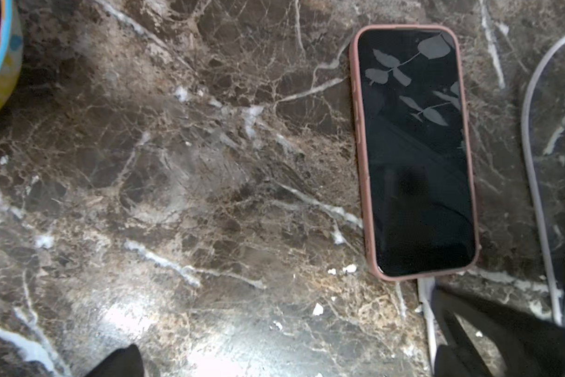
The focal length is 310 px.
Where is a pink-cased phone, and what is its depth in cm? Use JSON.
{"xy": [373, 27], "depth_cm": 19.6}
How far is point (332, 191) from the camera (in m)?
0.197
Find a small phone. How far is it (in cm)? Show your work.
Pixel: (411, 113)
Edge pixels: (402, 25), (425, 276)
Span in the image = sqrt((425 - 402)^2 + (276 - 25)^2) = 252 px
Physical span ≈ 14.9 cm
Depth = focal length * physical span / span in the image = 310 * 14.9 / 252 = 18.3 cm
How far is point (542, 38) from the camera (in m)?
0.232
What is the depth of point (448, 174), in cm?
20.0
